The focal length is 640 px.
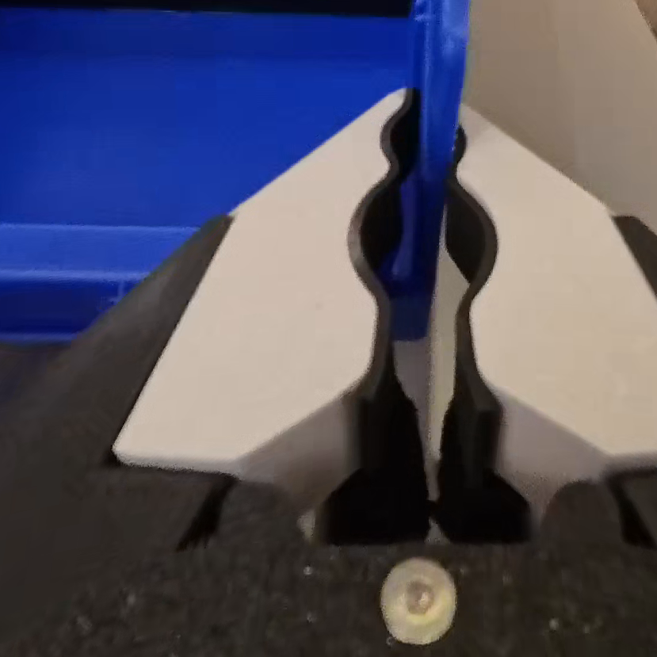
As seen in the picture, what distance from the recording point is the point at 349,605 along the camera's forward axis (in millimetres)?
57

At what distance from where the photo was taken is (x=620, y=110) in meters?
0.275

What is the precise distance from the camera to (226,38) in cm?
23.3

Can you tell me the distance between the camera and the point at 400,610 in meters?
0.058

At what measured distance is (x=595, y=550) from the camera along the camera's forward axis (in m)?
0.057
